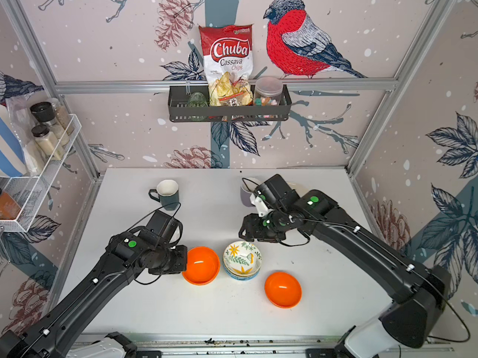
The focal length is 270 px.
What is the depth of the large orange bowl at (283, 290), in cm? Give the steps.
Opposite edges: (283, 272), (283, 308)
Actual size ~ 10.5 cm
Size in the image = 308 - 272 = 36 px
Distance from the camera = focal length * actual size / size in the image = 270 * 10.5 / 36 = 78.8 cm
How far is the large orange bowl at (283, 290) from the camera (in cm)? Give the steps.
Opposite edges: (264, 290), (302, 290)
Actual size ~ 11.9 cm
Size in the image = 302 - 264 = 38 px
Distance from the camera = focal length * actual size / size in the image = 270 * 11.9 / 38 = 84.6 cm
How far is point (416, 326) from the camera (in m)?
0.424
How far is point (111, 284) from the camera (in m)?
0.476
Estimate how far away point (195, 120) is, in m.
0.897
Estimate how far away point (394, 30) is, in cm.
83.9
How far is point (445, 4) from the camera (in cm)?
75.3
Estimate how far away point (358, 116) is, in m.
1.099
